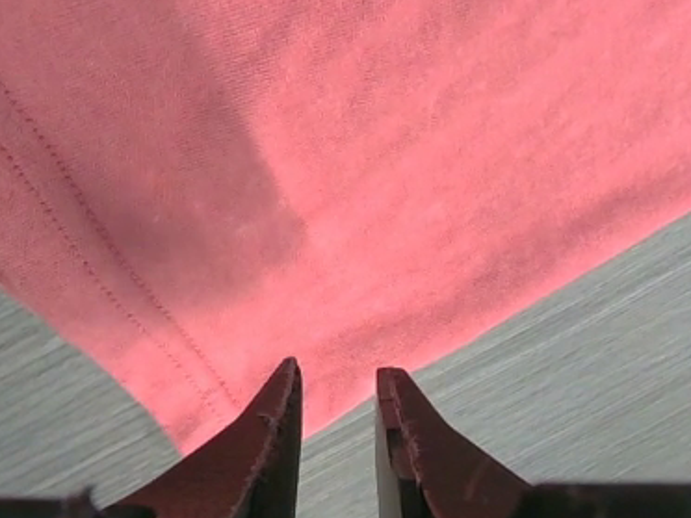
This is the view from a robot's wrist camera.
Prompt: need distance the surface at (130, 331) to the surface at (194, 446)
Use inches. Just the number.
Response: 1.7

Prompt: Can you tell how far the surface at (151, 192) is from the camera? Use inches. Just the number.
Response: 5.9

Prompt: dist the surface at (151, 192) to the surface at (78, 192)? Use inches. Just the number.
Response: 0.6

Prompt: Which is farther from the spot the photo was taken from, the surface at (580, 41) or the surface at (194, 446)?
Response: surface at (194, 446)

